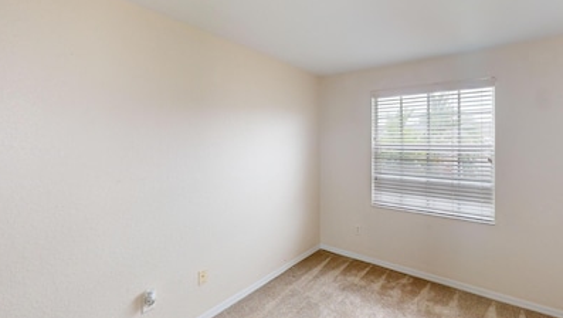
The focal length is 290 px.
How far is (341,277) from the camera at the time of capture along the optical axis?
2.90m

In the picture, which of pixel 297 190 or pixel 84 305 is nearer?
pixel 84 305

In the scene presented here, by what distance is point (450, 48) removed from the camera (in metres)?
2.25

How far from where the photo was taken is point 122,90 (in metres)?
1.97

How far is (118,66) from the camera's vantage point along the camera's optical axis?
1939 mm

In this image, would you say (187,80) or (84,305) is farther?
(187,80)

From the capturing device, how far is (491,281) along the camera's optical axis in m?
2.28

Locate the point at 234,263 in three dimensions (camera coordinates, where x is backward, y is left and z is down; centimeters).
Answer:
(-265, 33, 86)

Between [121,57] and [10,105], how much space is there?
1.84 feet

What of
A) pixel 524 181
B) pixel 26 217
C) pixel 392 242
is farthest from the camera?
pixel 392 242

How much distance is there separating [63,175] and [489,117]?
2975 millimetres

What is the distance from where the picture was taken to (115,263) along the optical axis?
78.8 inches

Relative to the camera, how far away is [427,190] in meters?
2.69

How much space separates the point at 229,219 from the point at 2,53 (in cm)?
164

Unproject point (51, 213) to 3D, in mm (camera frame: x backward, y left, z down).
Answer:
(-1783, 1118, 265)

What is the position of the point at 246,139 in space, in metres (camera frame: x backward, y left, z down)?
(-2.69, 0.26, -0.18)

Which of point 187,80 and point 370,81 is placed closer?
point 187,80

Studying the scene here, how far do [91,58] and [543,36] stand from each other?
3.04 metres

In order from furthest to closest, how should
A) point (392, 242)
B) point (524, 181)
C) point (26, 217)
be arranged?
point (392, 242) → point (524, 181) → point (26, 217)

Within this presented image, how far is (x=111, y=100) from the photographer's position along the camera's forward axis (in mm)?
1926

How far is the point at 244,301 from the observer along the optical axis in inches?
105

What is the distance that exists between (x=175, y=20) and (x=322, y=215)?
8.24 feet

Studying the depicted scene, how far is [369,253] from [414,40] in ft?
7.30
